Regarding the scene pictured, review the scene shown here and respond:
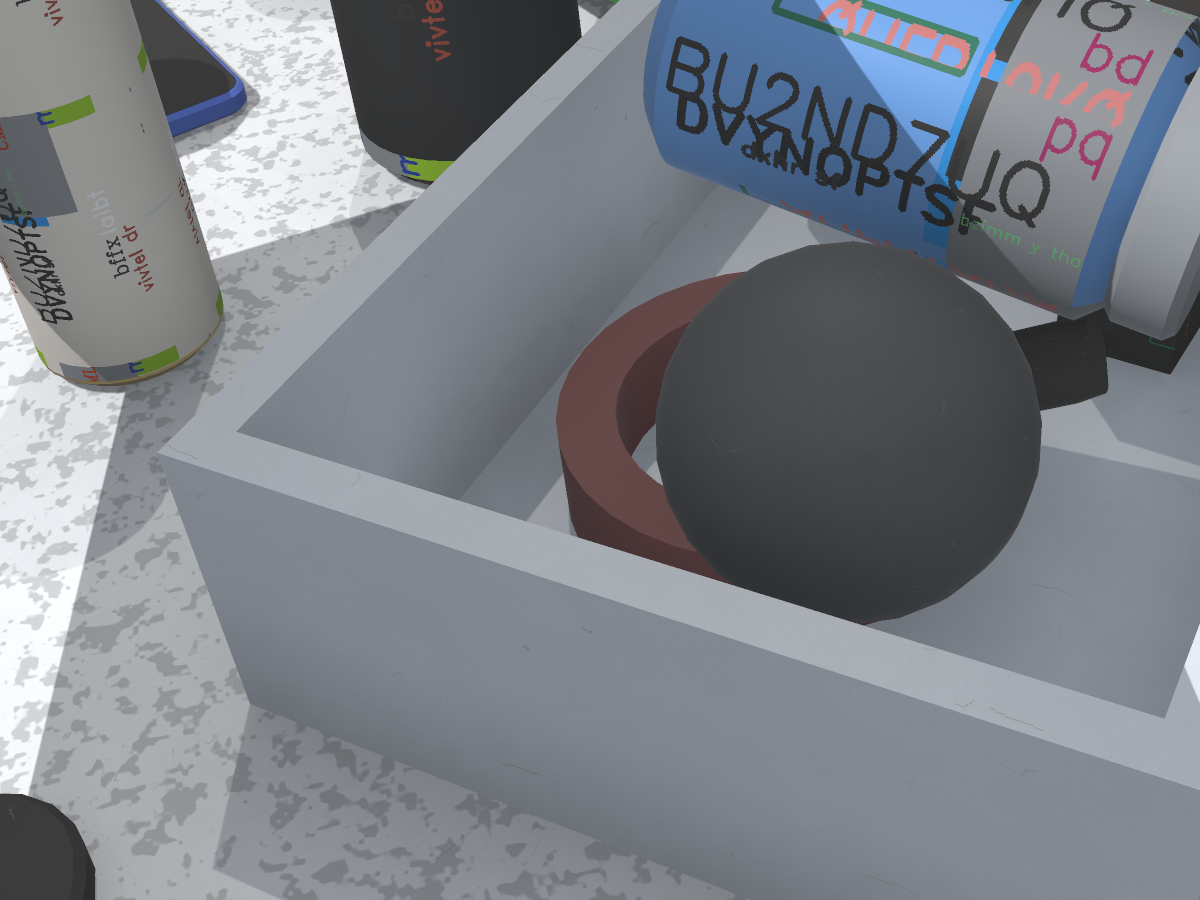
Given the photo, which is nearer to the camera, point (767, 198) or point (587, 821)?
point (587, 821)

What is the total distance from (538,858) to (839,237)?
0.216 metres

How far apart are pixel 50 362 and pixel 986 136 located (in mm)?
267

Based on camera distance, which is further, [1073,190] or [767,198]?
[767,198]

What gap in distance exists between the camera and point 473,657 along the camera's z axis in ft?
1.052

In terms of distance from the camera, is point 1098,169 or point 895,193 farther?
point 895,193

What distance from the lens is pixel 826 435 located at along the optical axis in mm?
294

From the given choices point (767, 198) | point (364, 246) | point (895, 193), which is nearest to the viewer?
point (895, 193)

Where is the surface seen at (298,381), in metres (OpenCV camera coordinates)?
(-0.061, -0.014, 0.346)

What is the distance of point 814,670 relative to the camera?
273 mm

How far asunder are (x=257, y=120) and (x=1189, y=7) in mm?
304

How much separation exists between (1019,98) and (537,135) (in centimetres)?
12.4

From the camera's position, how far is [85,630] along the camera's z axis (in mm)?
401

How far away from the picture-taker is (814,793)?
0.295m

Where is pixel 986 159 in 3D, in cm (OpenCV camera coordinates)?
(7.5, -5.6, 33.1)

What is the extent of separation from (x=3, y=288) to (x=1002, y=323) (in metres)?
0.322

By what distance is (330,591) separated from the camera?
1.085ft

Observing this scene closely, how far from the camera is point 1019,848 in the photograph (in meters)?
0.277

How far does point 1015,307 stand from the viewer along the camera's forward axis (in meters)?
0.450

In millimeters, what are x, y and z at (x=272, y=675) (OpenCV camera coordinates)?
(-70, 48, 365)

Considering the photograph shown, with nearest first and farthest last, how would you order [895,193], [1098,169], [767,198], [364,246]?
[1098,169] → [895,193] → [767,198] → [364,246]

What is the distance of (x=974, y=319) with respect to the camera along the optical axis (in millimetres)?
307

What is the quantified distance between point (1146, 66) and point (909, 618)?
0.412ft
